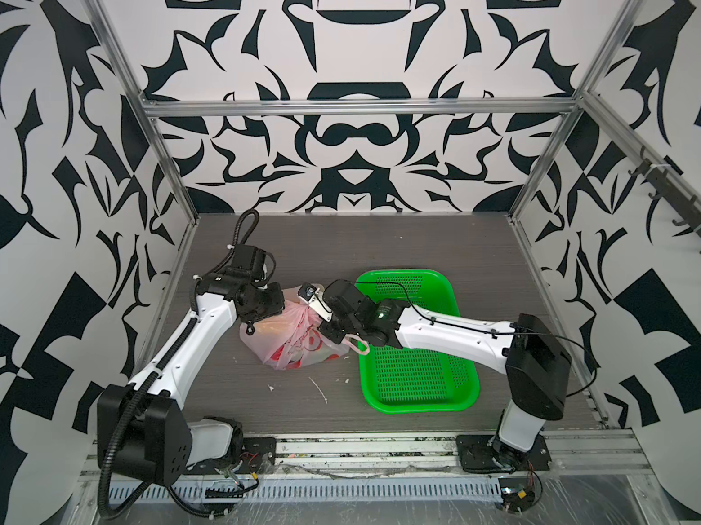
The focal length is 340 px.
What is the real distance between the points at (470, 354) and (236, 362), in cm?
62.0
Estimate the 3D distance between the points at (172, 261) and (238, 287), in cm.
72.1
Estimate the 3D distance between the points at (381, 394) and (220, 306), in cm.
49.5
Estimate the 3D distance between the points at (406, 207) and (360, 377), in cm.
70.4
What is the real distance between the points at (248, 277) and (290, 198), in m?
0.649
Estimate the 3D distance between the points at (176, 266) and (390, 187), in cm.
78.8
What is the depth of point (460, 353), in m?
0.526
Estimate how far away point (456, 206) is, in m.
1.281
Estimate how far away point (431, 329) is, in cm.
54.7
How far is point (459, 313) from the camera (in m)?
0.879
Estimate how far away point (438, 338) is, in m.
0.536
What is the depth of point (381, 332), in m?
0.596
